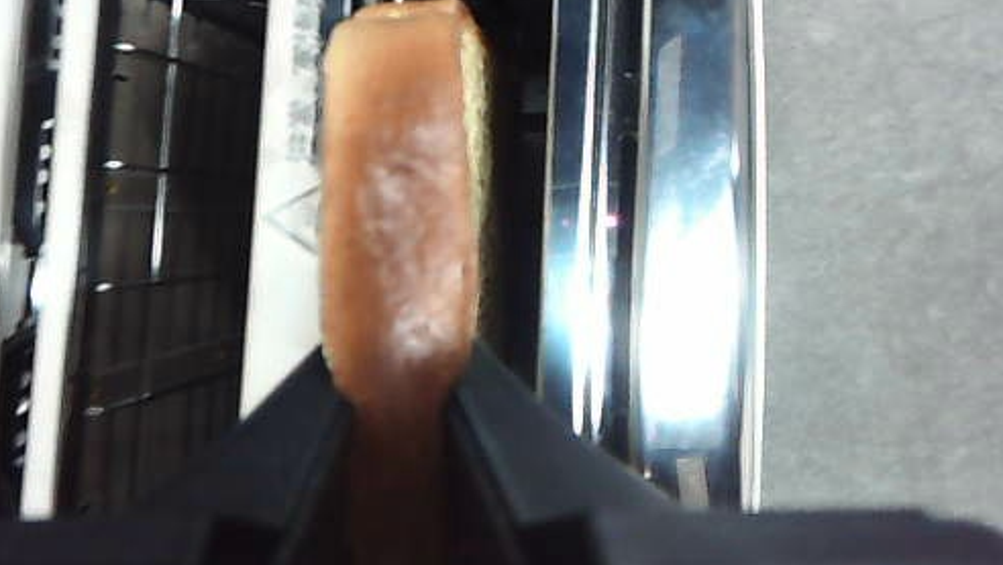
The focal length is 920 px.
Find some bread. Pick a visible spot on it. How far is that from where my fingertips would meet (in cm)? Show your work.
Where the fingertips would meet: pixel (398, 334), depth ≈ 13.3 cm
Bread: pixel (404, 135), depth ≈ 10.0 cm
Ahead = object depth - fingertip depth = 10.0 - 13.3 = -3.3 cm
Right of the fingertips ≈ 0.1 cm
Down from the fingertips ≈ -2.8 cm
Straight-line distance = √(ahead² + right² + down²) = √((-3.3)² + 0.1² + (-2.8)²) = 4.3 cm
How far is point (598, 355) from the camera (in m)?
0.149
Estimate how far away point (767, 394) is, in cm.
31.1
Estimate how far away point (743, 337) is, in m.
0.146
